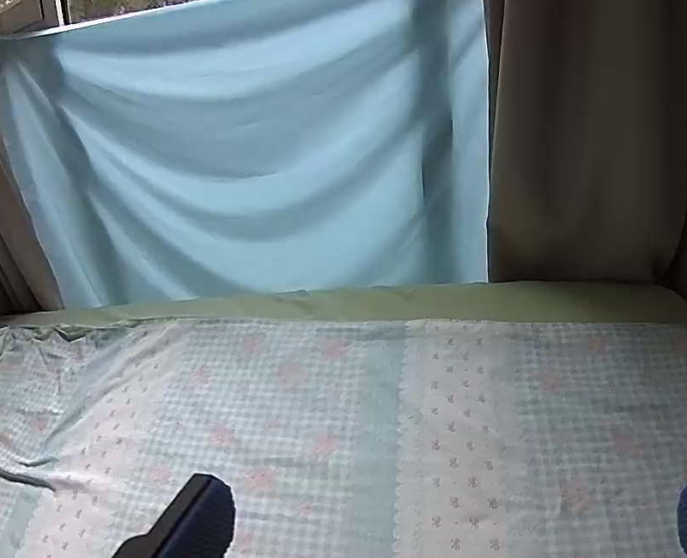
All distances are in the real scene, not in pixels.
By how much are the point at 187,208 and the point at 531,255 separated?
81.9cm

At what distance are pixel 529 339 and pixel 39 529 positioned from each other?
883mm

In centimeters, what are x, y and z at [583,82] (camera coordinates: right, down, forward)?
(37.0, -32.8, 74.6)

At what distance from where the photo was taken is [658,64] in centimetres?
67.1

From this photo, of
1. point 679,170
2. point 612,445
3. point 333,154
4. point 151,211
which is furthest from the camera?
point 151,211

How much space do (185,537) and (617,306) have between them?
940 mm

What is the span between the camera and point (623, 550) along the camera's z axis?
49.9cm

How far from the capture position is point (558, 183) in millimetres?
862

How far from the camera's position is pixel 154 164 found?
1215mm

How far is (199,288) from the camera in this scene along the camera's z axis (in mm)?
1395

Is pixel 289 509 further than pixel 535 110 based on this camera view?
No

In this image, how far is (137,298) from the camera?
4.781 ft

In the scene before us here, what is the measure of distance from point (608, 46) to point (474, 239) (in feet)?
1.916

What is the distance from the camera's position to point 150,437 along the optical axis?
0.809 m

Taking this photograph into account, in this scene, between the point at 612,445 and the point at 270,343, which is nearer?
the point at 612,445

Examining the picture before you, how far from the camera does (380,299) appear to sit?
1008mm

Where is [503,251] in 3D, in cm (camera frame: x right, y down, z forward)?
(31.3, -5.6, 100.3)

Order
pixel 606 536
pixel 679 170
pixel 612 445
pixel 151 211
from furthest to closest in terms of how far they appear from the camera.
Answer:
1. pixel 151 211
2. pixel 679 170
3. pixel 612 445
4. pixel 606 536

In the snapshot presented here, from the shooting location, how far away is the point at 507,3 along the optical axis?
72.1 centimetres

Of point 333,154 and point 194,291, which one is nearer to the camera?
point 333,154

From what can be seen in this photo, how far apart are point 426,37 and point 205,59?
18.56 inches

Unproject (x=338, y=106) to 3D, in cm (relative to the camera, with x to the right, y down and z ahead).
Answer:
(-2.0, -36.4, 107.9)

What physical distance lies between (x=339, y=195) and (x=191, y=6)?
557mm
